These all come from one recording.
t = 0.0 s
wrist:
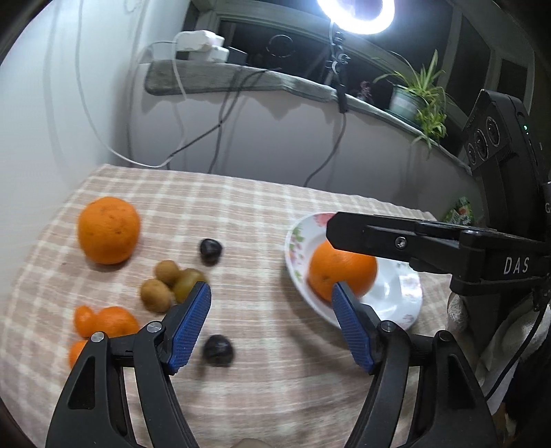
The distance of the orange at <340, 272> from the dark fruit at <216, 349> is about 11.2 centimetres.
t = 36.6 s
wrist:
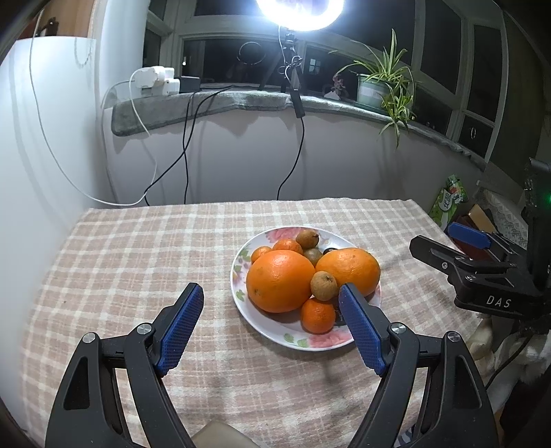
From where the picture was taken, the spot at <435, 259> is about 11.6 centimetres away.
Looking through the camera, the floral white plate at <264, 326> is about 18.4 centimetres away.
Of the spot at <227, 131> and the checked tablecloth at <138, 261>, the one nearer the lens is the checked tablecloth at <138, 261>.
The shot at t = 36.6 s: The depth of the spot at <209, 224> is 33.1 centimetres.
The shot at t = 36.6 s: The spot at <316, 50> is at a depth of 86.4 centimetres.
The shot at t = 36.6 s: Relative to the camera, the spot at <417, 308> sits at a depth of 22.9 centimetres.
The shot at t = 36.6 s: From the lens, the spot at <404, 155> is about 56.0 centimetres away.
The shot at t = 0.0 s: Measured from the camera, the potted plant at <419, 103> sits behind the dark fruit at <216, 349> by 29.7 centimetres.
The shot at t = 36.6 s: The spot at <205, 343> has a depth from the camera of 18.5 centimetres.
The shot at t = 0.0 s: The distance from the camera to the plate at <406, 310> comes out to 18.2 centimetres.
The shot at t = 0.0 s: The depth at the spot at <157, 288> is 15.0 centimetres.
